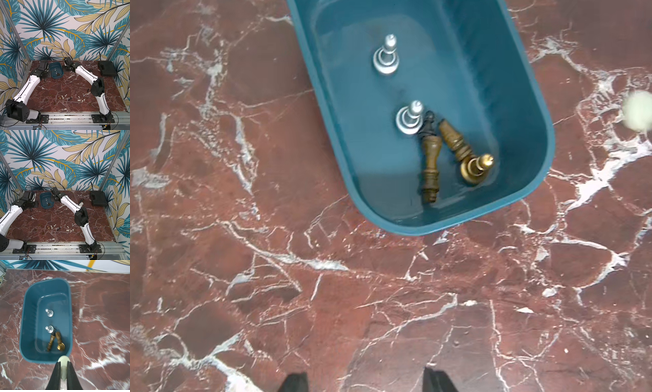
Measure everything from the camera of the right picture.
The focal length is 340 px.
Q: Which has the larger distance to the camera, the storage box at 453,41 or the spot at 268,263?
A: That's the storage box at 453,41.
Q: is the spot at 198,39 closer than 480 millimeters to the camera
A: Yes
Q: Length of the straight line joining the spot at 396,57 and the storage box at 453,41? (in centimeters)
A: About 6.3 centimeters.
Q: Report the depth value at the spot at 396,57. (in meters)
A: 0.319 meters, roughly.
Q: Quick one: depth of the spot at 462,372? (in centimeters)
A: Roughly 29.8 centimeters from the viewpoint.
